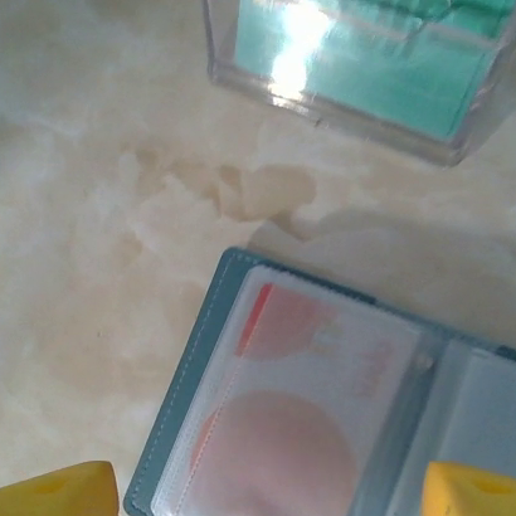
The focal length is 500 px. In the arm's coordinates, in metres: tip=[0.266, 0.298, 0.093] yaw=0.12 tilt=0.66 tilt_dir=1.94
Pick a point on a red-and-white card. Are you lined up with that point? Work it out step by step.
Red-and-white card: at (274, 432)
Spot straight below the gripper: (311, 447)
Error right in the picture ≈ -0.012 m
Error up in the picture ≈ 0.004 m
Picture right, in the arm's axes = (cos(yaw), sin(yaw)) = (cos(0.12), sin(0.12)) = (0.993, 0.120)
Picture up, in the arm's axes = (-sin(yaw), cos(yaw)) = (-0.120, 0.993)
Move = error right × picture right + error up × picture up = -0.012 × (0.993, 0.120) + 0.004 × (-0.120, 0.993) = (-0.012, 0.003) m
New position = tip + move = (0.266, 0.298) + (-0.012, 0.003) = (0.254, 0.301) m
Distance to move = √((-0.012)² + 0.003²) = 0.012 m
Lined up (within 0.02 m)? 0.012 < 0.02, so yes
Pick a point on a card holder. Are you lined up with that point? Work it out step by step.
Card holder: at (405, 452)
Spot straight below the gripper: (311, 447)
Error right in the picture ≈ 0.030 m
Error up in the picture ≈ -0.002 m
Picture right, in the arm's axes = (cos(yaw), sin(yaw)) = (cos(0.12), sin(0.12)) = (0.993, 0.120)
Picture up, in the arm's axes = (-sin(yaw), cos(yaw)) = (-0.120, 0.993)
Move = error right × picture right + error up × picture up = 0.030 × (0.993, 0.120) + (-0.002) × (-0.120, 0.993) = (0.030, 0.002) m
New position = tip + move = (0.266, 0.298) + (0.030, 0.002) = (0.296, 0.300) m
Distance to move = √(0.030² + 0.002²) = 0.030 m
Lined up (within 0.02 m)? 0.030 ≥ 0.02, so no
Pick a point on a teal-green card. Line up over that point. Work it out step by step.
Teal-green card: at (381, 56)
Spot straight below the gripper: (311, 447)
Error right in the picture ≈ 0.028 m
Error up in the picture ≈ 0.128 m
Picture right, in the arm's axes = (cos(yaw), sin(yaw)) = (cos(0.12), sin(0.12)) = (0.993, 0.120)
Picture up, in the arm's axes = (-sin(yaw), cos(yaw)) = (-0.120, 0.993)
Move = error right × picture right + error up × picture up = 0.028 × (0.993, 0.120) + 0.128 × (-0.120, 0.993) = (0.012, 0.130) m
New position = tip + move = (0.266, 0.298) + (0.012, 0.130) = (0.278, 0.428) m
Distance to move = √(0.012² + 0.130²) = 0.131 m
Lined up already (within 0.02 m)? 0.131 ≥ 0.02, so no
